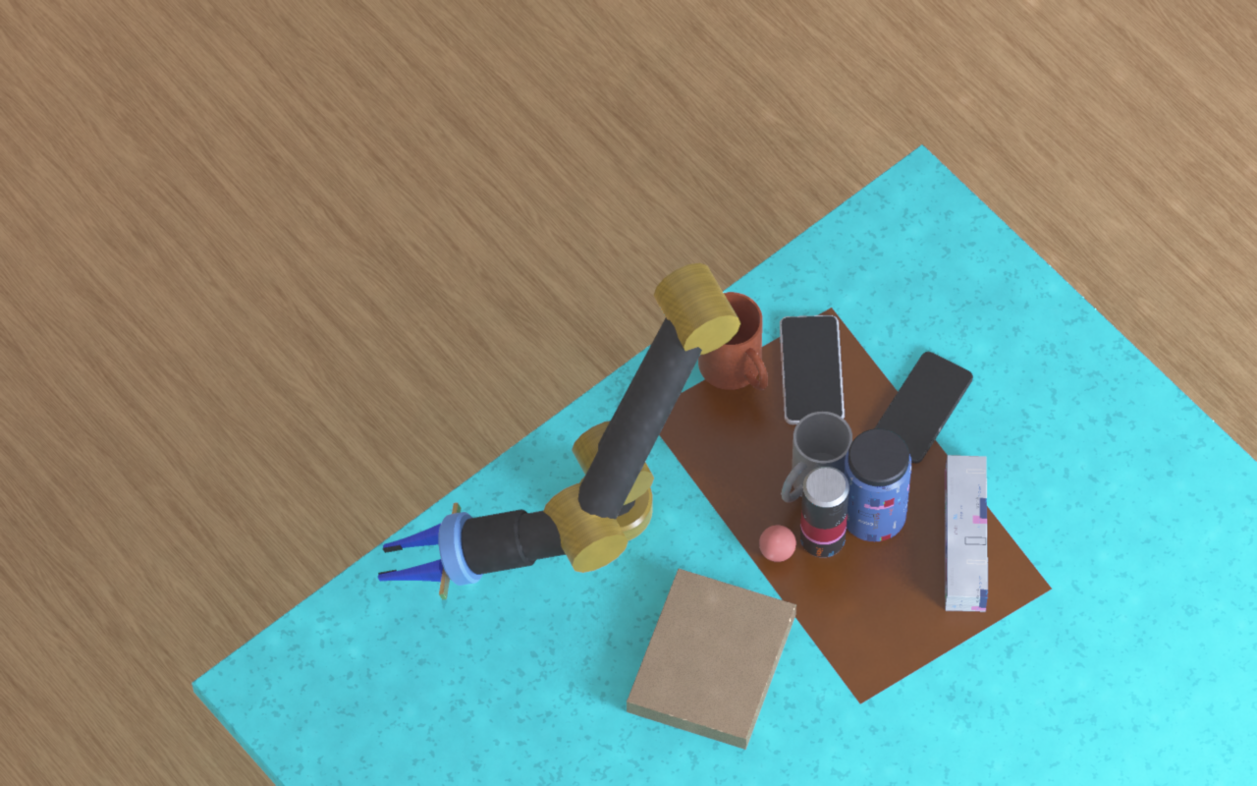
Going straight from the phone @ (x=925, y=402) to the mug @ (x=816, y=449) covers 0.15 metres.
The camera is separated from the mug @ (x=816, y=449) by 4.96 metres.
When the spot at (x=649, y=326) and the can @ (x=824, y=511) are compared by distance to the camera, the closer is the can @ (x=824, y=511).
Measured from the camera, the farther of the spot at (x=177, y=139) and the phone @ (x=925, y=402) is the spot at (x=177, y=139).
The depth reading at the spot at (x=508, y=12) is 6.02 metres.
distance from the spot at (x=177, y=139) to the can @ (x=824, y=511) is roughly 1.50 metres
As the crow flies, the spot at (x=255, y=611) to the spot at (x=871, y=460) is 1.10 metres.
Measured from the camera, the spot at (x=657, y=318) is 5.77 metres away.
